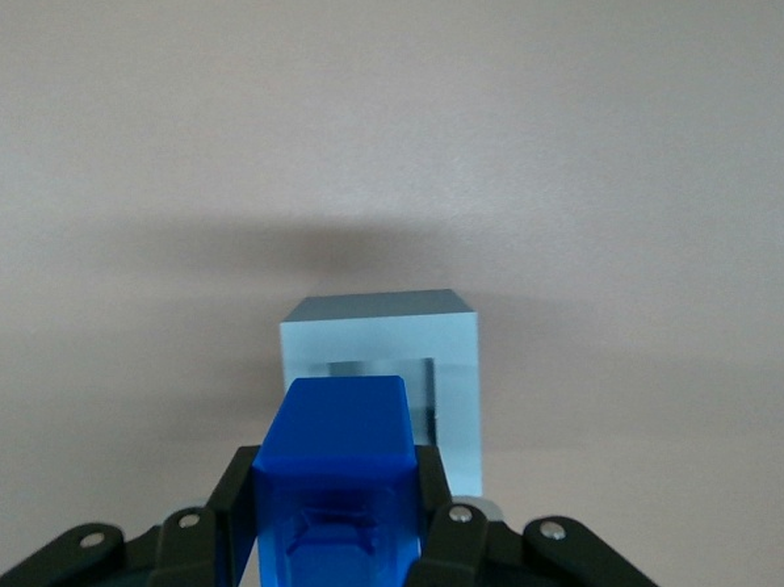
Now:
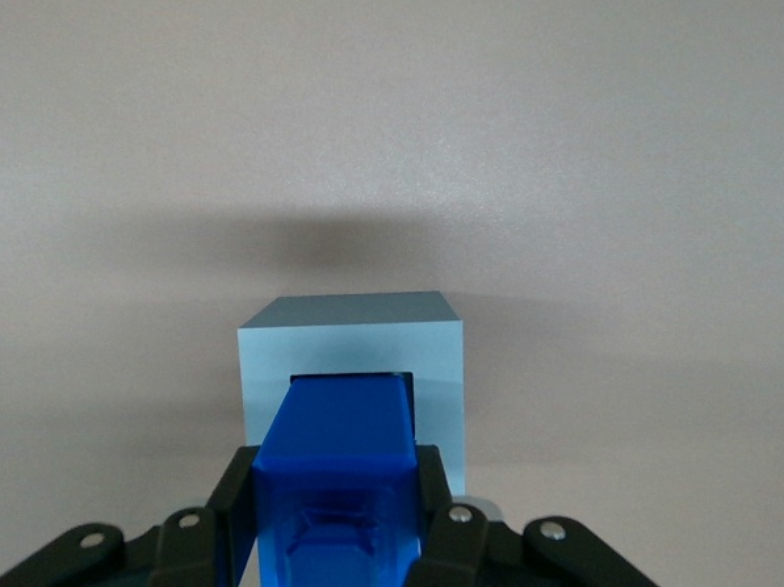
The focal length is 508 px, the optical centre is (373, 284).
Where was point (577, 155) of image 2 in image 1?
[576, 174]
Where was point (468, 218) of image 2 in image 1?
[478, 229]
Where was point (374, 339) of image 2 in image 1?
[401, 333]
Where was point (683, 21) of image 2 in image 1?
[671, 58]
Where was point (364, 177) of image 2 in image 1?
[386, 191]
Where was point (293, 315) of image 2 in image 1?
[326, 312]
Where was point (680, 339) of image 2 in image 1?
[668, 340]
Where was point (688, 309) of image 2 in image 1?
[675, 313]
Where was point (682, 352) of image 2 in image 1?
[669, 352]
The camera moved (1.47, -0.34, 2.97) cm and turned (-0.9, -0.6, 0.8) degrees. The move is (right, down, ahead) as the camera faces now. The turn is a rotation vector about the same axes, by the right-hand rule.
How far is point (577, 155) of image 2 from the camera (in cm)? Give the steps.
In image 1: (576, 174)
Lens distortion: small
Without the rotation = (576, 174) rotated by (0.9, 0.6, -0.8) degrees = (581, 162)
Parallax in y = 162 - 155 = 7 px, too small to triangulate
Depth by eye ≈ 26.8 cm
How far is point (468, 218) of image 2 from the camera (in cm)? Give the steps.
In image 1: (478, 229)
Lens distortion: small
Without the rotation = (478, 229) rotated by (0.9, 0.6, -0.8) degrees = (483, 219)
Parallax in x = 483 - 468 = 15 px
Pixels from centre = 483 - 373 = 110 px
Depth = (focal length × move right - pixels from centre × move ahead) / parallax = (508 × 1.47 - 110 × 2.97) / 15 = (746.76 - 326.7) / 15 = 420.06 / 15 = 28.0 cm
